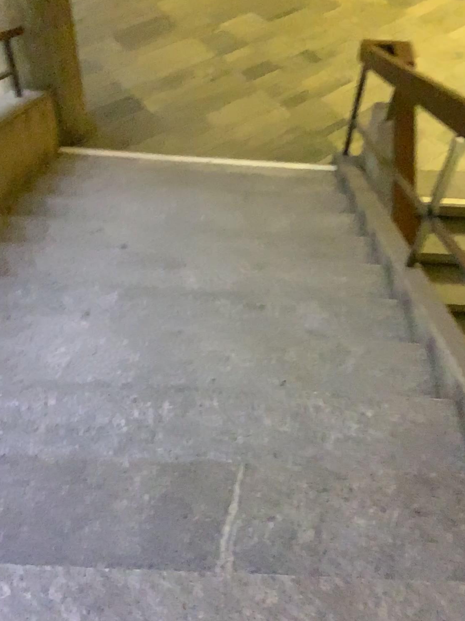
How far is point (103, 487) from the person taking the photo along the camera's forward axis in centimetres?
173

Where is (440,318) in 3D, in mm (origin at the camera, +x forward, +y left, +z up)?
(2454, -776, -30)

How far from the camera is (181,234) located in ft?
10.9

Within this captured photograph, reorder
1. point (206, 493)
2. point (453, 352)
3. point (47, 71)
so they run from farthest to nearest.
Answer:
point (47, 71)
point (453, 352)
point (206, 493)

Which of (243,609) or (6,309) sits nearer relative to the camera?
(243,609)

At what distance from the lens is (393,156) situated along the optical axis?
12.7ft

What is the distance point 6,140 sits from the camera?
3.40 metres

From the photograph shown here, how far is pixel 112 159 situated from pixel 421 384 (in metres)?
2.89

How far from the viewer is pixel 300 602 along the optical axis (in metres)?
1.43

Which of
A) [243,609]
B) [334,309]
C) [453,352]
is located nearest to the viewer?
[243,609]

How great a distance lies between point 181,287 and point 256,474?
1.17 metres

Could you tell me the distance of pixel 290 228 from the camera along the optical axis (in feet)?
11.6

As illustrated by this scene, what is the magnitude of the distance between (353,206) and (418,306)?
1.28 meters

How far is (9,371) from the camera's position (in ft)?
7.14

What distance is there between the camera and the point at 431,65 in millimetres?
4496

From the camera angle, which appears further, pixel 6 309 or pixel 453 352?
pixel 6 309

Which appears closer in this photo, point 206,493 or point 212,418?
point 206,493

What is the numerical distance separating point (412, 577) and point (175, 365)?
1.02 metres

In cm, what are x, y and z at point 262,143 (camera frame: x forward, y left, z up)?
(480, -22, 122)

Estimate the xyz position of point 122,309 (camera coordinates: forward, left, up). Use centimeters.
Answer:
(259, 43, 1)

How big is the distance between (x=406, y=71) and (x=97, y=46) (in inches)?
97.4

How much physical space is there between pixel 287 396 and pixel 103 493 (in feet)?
2.29

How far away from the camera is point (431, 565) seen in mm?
1616
